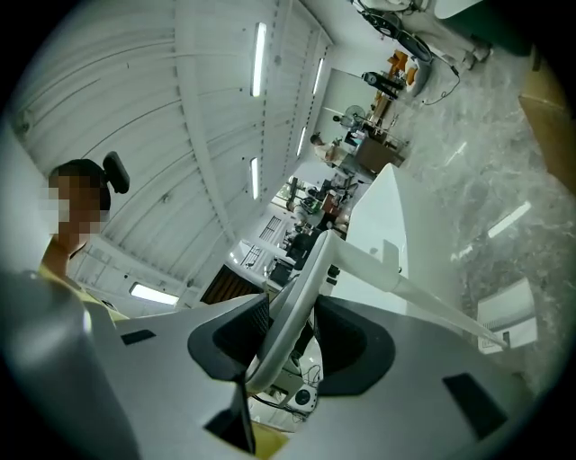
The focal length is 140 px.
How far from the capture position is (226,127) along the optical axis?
1.895 meters

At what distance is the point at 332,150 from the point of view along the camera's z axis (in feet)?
7.985

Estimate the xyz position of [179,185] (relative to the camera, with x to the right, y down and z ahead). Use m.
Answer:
(-1.652, -0.666, 1.685)

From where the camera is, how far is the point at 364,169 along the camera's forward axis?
243.8 centimetres

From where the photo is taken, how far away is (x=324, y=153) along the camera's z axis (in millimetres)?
2479

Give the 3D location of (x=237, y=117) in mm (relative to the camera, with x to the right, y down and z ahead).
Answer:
(-935, -2034, 1965)

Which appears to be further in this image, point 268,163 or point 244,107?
point 268,163

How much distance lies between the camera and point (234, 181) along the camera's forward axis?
2.951m

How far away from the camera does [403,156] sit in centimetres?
167.3

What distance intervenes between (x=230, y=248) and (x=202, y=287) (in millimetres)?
1353

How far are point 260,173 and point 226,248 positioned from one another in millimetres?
2446

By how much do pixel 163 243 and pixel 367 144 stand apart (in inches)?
144.99

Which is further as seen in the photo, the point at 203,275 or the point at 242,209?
the point at 242,209

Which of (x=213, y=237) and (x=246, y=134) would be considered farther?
(x=213, y=237)

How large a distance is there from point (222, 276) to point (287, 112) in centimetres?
544.3

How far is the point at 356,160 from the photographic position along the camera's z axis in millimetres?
2042

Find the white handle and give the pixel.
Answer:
(297, 297)

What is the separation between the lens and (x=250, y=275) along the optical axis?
3760mm
